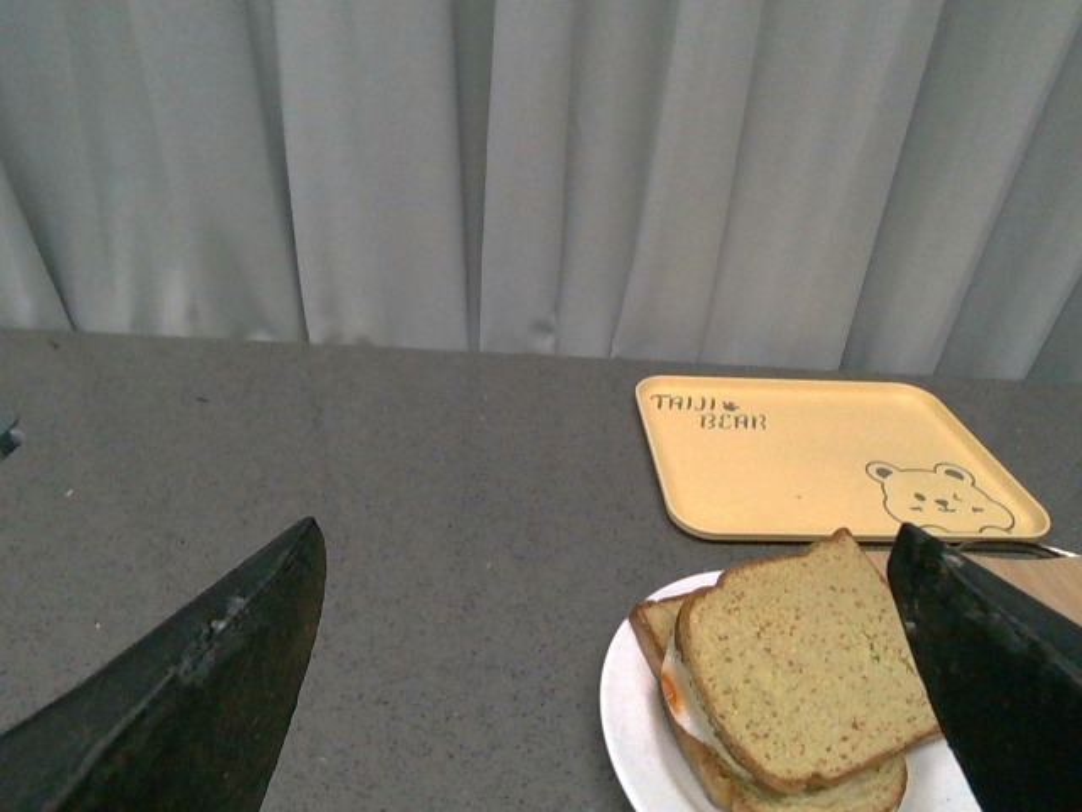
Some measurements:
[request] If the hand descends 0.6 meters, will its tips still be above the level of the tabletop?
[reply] no
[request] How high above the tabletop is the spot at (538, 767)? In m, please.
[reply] 0.000 meters
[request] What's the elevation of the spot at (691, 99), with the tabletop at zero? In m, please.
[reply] 0.271 meters
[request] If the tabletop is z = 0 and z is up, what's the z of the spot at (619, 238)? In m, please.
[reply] 0.137 meters
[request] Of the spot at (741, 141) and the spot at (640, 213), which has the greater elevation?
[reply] the spot at (741, 141)
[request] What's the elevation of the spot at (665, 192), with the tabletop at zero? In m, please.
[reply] 0.190 meters
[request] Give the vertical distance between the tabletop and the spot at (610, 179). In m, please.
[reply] 0.195 meters
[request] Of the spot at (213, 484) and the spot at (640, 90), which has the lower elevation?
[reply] the spot at (213, 484)
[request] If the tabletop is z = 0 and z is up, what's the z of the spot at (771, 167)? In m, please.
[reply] 0.216 meters
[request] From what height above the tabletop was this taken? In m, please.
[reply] 0.348 meters
